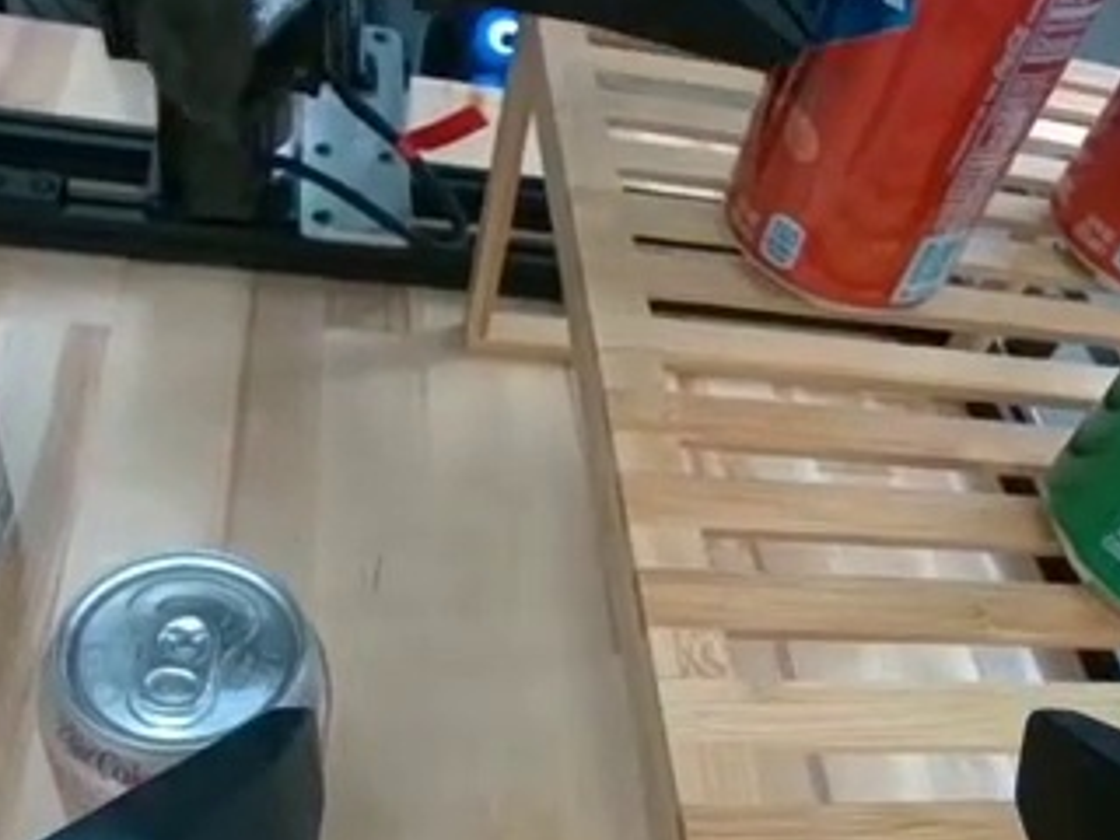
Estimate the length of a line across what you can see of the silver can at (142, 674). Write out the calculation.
Physical size ≈ 5.9 cm
Edge pixels: (42, 713), (303, 614)
Apparent size = √((303 − 42)² + (713 − 614)²) = 279 px
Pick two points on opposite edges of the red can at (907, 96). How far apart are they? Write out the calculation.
Physical size ≈ 5.1 cm
Edge pixels: (812, 49), (1013, 149)
Apparent size = √((1013 − 812)² + (149 − 49)²) = 225 px
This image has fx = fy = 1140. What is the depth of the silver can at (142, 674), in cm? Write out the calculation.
Distance from the camera = focal length × physical size / apparent size = 1140 × 5.9 / 279 = 24.1 cm
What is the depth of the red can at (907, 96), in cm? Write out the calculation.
Distance from the camera = focal length × physical size / apparent size = 1140 × 5.1 / 225 = 25.8 cm
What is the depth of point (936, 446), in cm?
28.2
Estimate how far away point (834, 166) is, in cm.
25.9
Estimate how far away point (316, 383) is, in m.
0.481
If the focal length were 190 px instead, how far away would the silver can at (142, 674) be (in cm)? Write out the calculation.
Distance from the camera = focal length × physical size / apparent size = 190 × 5.9 / 279 = 4.0 cm
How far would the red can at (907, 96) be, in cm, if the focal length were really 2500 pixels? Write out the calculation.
Distance from the camera = focal length × physical size / apparent size = 2500 × 5.1 / 225 = 56.7 cm
